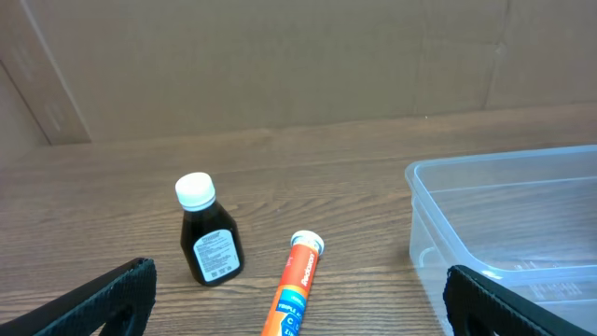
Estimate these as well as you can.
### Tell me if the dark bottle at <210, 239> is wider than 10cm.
no

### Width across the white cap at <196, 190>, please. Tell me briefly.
About 2.9cm.

